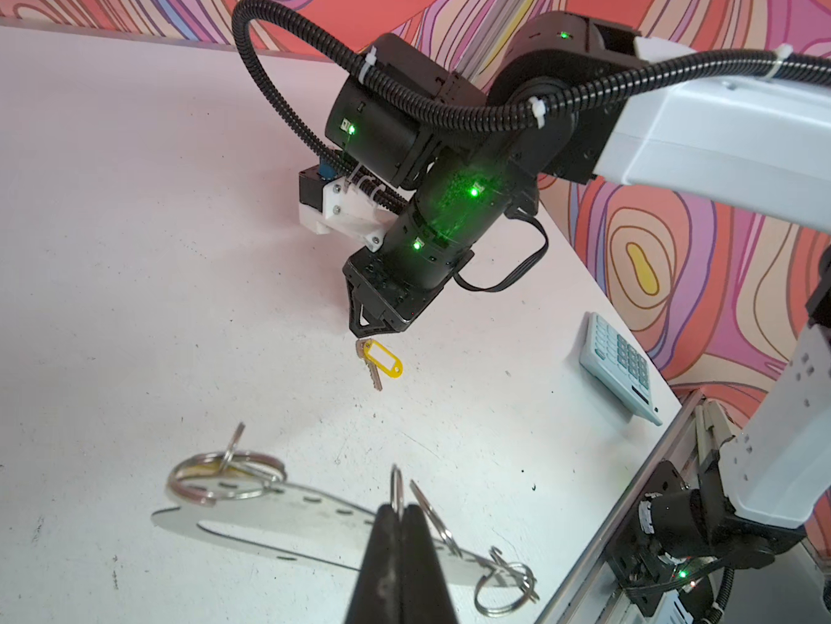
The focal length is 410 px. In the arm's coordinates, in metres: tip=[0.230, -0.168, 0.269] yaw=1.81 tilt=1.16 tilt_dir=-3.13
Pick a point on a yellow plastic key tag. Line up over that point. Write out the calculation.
Yellow plastic key tag: at (396, 368)
Spot straight below the gripper: (213, 594)
Gap right in the image ≈ 0.136 m
Gap up in the image ≈ 0.186 m
Image right, in the arm's axes = (cos(yaw), sin(yaw)) = (cos(1.81), sin(1.81)) = (-0.237, 0.972)
Image up, in the arm's axes = (-sin(yaw), cos(yaw)) = (-0.972, -0.237)
Move = gap right × image right + gap up × image up = 0.136 × (-0.237, 0.972) + 0.186 × (-0.972, -0.237) = (-0.213, 0.088) m
Target = tip + move = (0.230, -0.168) + (-0.213, 0.088) = (0.017, -0.080) m
Distance to move = √((-0.213)² + 0.088²) = 0.230 m
Lined up already (within 0.02 m)? 0.230 ≥ 0.02, so no
